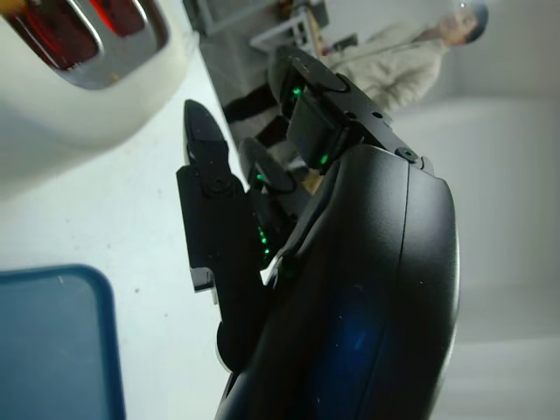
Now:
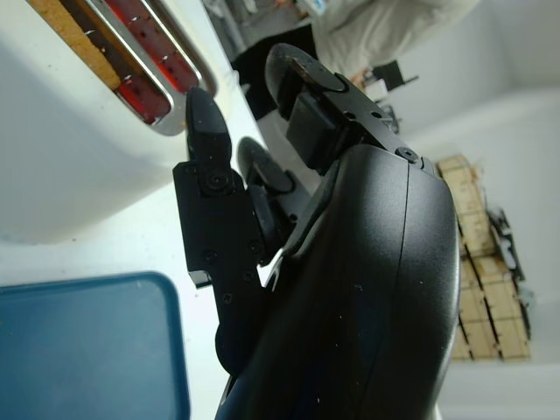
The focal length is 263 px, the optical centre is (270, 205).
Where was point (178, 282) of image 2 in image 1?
[112, 277]
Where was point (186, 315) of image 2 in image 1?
[124, 313]
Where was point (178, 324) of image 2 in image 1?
[112, 325]
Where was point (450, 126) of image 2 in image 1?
[403, 125]
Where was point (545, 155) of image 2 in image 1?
[481, 159]
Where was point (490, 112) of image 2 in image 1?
[439, 116]
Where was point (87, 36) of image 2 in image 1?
out of view
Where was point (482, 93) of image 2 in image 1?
[434, 97]
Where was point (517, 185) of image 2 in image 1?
[454, 184]
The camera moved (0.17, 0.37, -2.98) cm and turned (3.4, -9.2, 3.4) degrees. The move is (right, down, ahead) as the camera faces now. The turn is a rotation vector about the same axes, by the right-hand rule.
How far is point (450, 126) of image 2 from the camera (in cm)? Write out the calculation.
Same point in image 1: (403, 125)
Lens distortion: small
Corrected for the turn = (403, 125) rotated by (-3.4, 9.2, -3.4) degrees = (453, 125)
Disparity in x = 453 − 450 = 3 px, too small to triangulate
Estimated depth ≈ 308.4 cm
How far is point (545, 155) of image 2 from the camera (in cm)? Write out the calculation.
Same point in image 1: (481, 159)
Lens distortion: too large to triangulate
Estimated depth ≈ 263.3 cm
